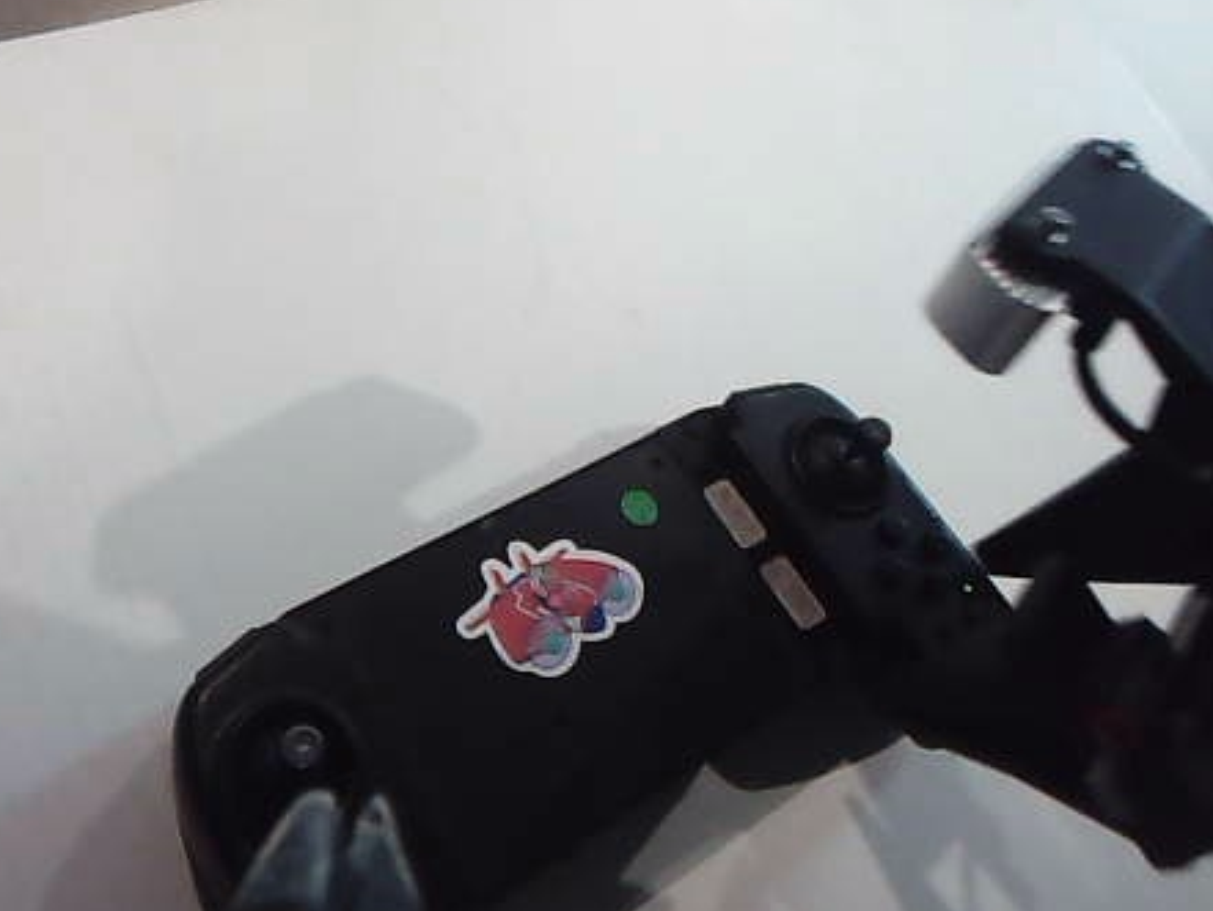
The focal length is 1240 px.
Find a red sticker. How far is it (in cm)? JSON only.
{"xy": [559, 598], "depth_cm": 31.8}
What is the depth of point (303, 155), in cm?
39.4
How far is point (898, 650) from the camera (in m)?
0.324
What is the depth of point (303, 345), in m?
0.365
